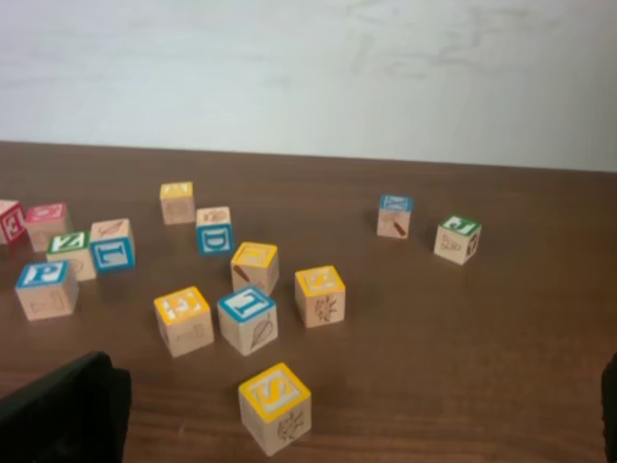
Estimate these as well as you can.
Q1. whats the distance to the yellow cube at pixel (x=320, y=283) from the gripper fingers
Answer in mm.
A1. Looks like 252 mm.

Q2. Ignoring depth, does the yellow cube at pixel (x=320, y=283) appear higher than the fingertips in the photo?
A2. Yes.

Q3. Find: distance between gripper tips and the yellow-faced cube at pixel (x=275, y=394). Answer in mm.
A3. Distance is 180 mm.

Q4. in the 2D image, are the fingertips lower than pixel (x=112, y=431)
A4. No.

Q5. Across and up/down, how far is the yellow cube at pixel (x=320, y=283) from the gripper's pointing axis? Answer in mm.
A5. The in-plane displacement from the gripper axis to the yellow cube at pixel (x=320, y=283) amounts to 18 mm to the left and 121 mm down.

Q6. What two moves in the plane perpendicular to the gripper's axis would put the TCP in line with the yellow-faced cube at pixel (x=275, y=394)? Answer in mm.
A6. Shift 38 mm to the left and 128 mm down.

